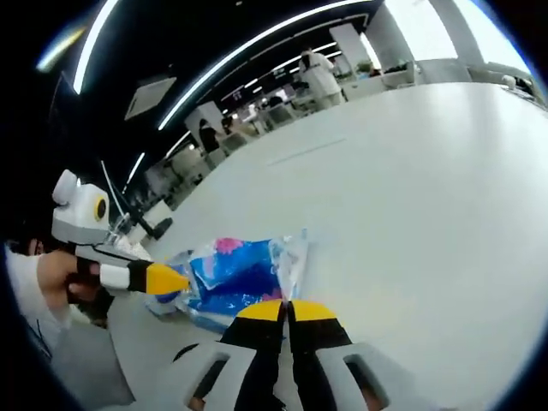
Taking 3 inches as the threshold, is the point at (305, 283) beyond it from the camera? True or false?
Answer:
true
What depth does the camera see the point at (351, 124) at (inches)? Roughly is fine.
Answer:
The depth is 17 inches.
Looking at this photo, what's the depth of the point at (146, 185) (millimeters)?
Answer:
It's 4289 millimeters away.
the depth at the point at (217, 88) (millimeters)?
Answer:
Around 4288 millimeters.
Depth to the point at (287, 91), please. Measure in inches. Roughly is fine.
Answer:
About 106 inches from the camera.
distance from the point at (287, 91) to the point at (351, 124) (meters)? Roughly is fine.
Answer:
Approximately 3.00 meters.
